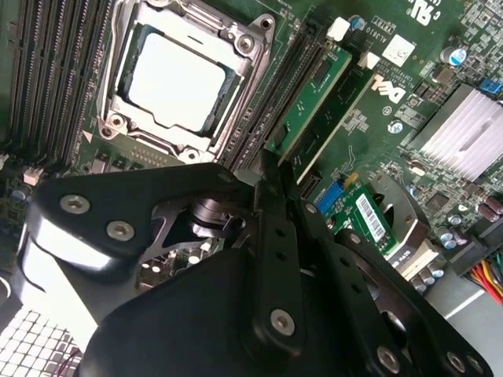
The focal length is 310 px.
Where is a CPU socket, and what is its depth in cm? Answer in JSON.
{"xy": [185, 68], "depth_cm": 16.0}
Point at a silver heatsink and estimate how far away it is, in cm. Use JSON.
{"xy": [461, 139], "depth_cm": 17.2}
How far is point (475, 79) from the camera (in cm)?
16.7
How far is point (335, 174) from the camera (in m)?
0.199
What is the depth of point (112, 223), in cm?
7.4
